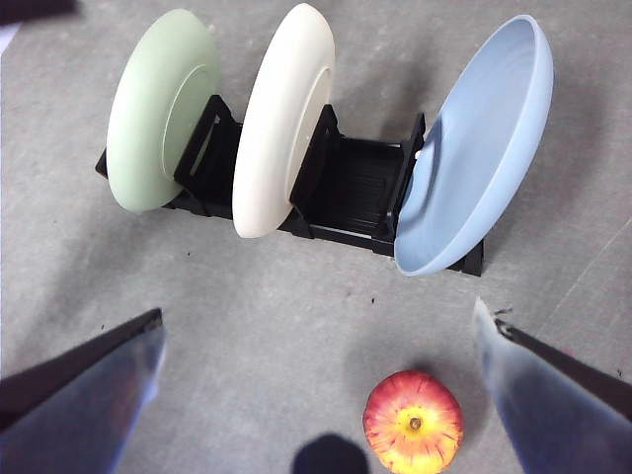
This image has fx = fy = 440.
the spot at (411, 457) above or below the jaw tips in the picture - below
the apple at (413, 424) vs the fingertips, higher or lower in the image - lower
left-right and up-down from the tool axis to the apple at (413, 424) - right: 6.1 centimeters, then down: 15.7 centimeters
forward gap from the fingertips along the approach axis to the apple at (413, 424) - 12.2 centimeters
